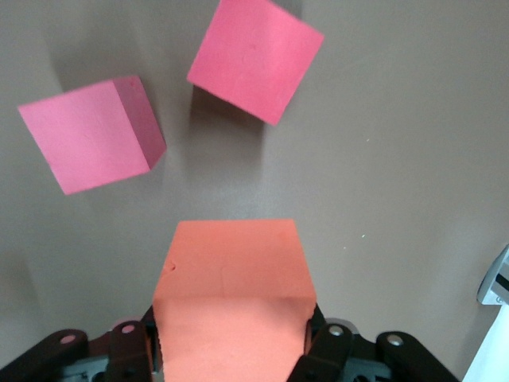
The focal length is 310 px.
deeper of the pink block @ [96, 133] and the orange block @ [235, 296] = the pink block
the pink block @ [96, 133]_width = 7.8 cm
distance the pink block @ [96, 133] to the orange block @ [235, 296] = 14.1 cm
